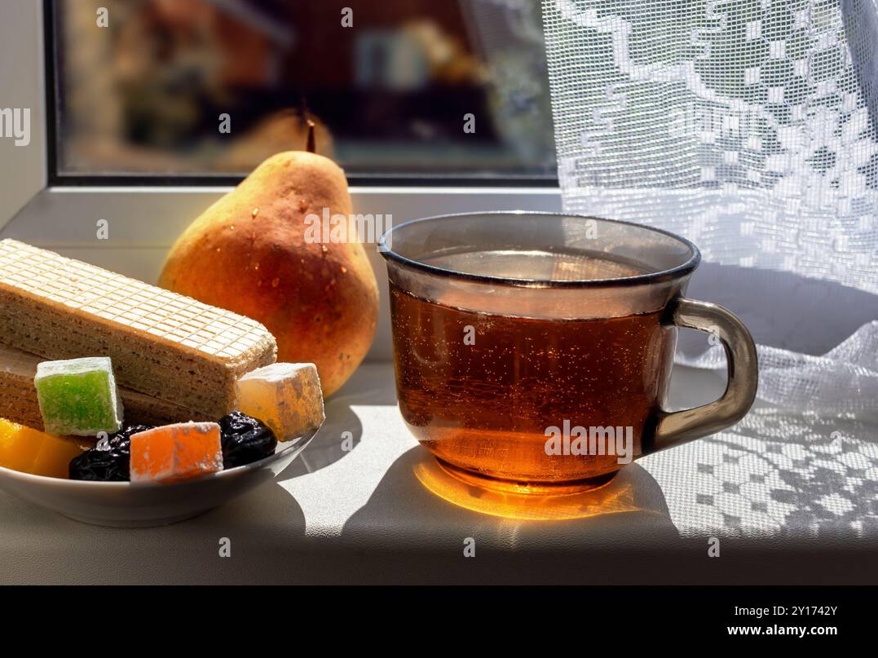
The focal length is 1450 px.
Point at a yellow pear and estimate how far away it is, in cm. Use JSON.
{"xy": [284, 263], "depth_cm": 50.0}
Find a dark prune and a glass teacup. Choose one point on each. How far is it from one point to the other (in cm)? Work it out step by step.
Dark prune: pixel (107, 459), depth: about 40.8 cm
Glass teacup: pixel (549, 345), depth: about 42.0 cm
Gap across the image: about 13.0 cm
Depth gap = 42.0 - 40.8 = 1.2 cm
Straight-line distance = sqrt(gap across the image^2 + depth gap^2) = sqrt(13.0^2 + 1.2^2) = 13.1 cm
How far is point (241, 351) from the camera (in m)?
0.447
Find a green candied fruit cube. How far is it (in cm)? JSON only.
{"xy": [78, 396], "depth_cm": 42.0}
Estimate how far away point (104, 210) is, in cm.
55.9
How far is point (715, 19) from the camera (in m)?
0.486
